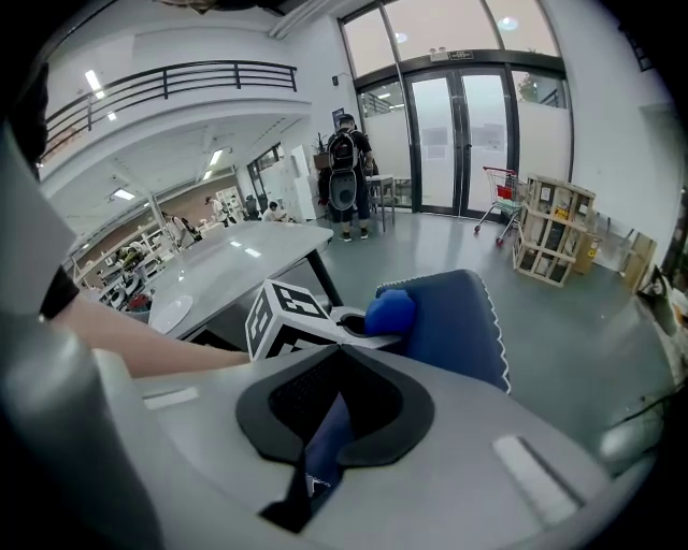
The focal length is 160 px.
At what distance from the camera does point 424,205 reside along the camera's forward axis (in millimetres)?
2807

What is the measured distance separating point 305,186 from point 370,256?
8.856 ft

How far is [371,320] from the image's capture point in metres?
0.22

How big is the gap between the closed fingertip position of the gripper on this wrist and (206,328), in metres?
0.53

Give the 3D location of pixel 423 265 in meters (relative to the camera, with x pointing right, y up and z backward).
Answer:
(0.815, 0.034, -1.573)

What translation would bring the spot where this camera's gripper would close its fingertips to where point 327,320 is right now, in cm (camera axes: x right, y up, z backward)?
(-0.9, 0.2, -4.9)

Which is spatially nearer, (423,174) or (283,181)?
(423,174)

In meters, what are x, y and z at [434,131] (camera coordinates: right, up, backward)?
(1.500, 2.274, -1.981)

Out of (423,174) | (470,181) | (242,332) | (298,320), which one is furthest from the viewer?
(423,174)

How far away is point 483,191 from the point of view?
6.617ft

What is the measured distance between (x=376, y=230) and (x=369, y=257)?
2.627ft

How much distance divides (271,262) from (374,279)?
4.012ft

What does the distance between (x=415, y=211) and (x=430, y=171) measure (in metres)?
0.79

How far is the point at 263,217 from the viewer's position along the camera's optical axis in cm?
436.6

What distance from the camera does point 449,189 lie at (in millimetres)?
2360

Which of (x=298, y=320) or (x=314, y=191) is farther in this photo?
(x=314, y=191)

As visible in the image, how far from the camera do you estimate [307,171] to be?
3.42m

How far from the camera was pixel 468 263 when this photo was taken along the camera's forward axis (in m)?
1.44

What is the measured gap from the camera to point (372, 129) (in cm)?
259.1

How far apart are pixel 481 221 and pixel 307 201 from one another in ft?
11.61

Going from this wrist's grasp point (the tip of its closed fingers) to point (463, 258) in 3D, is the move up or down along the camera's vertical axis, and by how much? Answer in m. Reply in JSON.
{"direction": "up", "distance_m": 0.170}

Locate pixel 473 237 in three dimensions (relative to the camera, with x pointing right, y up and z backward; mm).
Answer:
(1745, 421, -1823)

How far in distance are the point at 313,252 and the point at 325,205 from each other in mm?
3461

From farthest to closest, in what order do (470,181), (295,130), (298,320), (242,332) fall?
(295,130) → (470,181) → (242,332) → (298,320)

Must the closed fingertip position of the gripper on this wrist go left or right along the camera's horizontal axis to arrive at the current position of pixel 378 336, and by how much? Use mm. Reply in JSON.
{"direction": "right", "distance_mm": 54}

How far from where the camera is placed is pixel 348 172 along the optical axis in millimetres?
1792

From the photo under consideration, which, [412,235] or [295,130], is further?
[295,130]
